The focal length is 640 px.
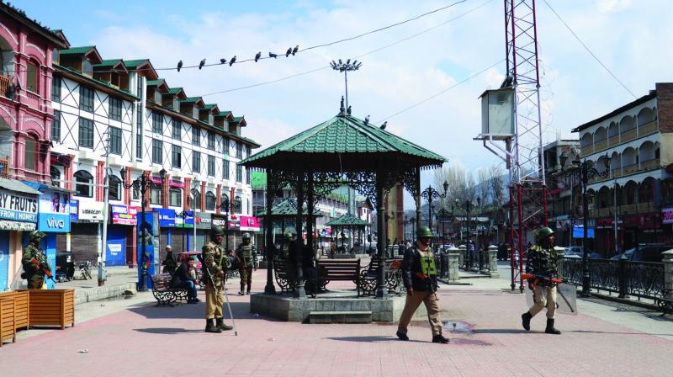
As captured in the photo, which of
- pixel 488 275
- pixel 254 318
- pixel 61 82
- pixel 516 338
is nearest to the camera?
pixel 516 338

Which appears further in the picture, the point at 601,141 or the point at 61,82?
the point at 601,141

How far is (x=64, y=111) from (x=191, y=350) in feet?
107

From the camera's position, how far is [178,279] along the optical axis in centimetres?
1747

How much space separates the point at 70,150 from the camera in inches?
1534

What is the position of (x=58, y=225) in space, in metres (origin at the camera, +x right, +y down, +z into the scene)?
(-10.26, 1.38, 23.61)

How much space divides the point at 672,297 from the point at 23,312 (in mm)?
13842

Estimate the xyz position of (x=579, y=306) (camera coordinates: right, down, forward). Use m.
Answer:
(6.45, 3.14, 17.00)

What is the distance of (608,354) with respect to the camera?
9445 mm

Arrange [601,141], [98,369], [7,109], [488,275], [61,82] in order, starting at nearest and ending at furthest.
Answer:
[98,369]
[7,109]
[488,275]
[61,82]
[601,141]

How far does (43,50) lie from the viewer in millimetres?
25547

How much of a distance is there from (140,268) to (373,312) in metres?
12.0

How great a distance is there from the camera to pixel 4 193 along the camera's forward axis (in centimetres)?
1959

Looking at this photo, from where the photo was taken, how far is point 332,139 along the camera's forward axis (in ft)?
47.2

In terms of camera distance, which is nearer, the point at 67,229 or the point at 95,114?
the point at 67,229

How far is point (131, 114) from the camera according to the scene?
4525 cm

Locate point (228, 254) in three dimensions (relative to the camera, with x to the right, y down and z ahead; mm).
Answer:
(-4119, 2516, 24375)

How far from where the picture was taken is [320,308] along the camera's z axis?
13258 mm

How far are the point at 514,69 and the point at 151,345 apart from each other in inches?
749

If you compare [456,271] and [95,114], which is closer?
[456,271]

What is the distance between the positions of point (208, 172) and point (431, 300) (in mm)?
48690

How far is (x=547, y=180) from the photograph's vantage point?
74.6 metres

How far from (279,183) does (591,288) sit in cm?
1175
